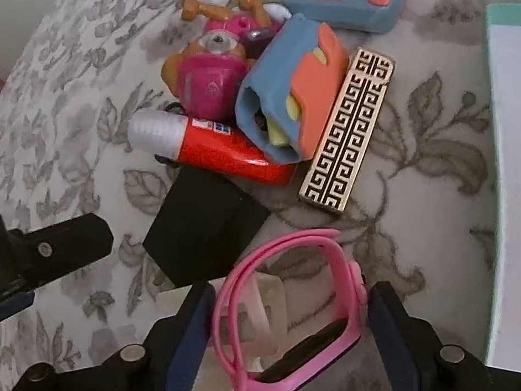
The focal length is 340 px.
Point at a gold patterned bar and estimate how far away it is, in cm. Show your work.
Position in the image: (348, 129)
Edges: (327, 122), (370, 139)
Size in the image = √((370 - 327)² + (139 - 122)²) = 46 px
Actual size ≈ 2.0 cm
Depth = focal length · actual size / size in the image = 340 · 2.0 / 46 = 14.8 cm
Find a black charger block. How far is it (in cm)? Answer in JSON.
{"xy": [205, 229], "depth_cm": 14.1}
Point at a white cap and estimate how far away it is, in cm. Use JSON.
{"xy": [157, 131], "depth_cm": 13.2}
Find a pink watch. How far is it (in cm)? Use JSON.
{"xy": [293, 306], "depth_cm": 14.4}
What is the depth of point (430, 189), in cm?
13.6
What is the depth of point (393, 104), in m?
0.15
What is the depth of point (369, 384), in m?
0.12
